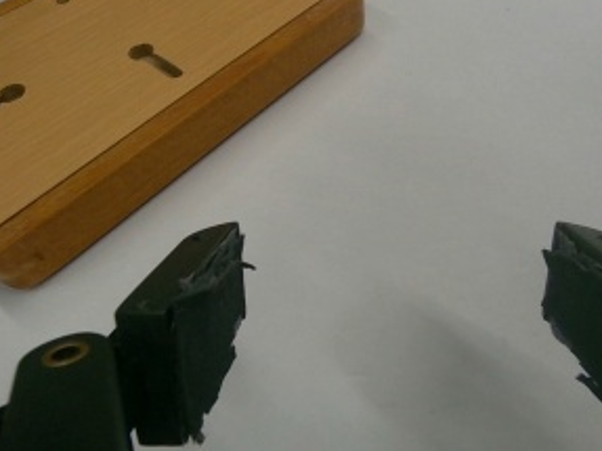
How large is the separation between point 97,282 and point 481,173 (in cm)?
13.3

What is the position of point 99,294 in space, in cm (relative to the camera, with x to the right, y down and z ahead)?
(-6.3, 2.2, 15.2)

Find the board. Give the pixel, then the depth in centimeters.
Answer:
(110,91), 17.0 centimeters

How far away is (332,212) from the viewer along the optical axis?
6.10 inches

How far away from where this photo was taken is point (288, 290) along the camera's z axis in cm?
14.2

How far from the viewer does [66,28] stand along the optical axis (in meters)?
0.194

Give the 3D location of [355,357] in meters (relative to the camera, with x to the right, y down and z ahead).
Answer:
(0.016, 0.037, 0.128)

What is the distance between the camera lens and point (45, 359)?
0.218 feet

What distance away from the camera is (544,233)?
0.455 ft

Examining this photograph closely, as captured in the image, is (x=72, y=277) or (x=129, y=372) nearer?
(x=129, y=372)

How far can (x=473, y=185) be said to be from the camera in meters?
0.152

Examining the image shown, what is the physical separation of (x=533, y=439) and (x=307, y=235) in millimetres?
87

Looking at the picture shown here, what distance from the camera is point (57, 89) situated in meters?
0.174

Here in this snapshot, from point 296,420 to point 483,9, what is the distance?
0.193 meters

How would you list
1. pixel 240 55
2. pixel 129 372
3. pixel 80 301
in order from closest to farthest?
pixel 129 372, pixel 80 301, pixel 240 55

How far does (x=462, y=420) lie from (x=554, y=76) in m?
0.141

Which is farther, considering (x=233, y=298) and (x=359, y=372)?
(x=359, y=372)

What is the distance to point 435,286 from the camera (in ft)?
0.444
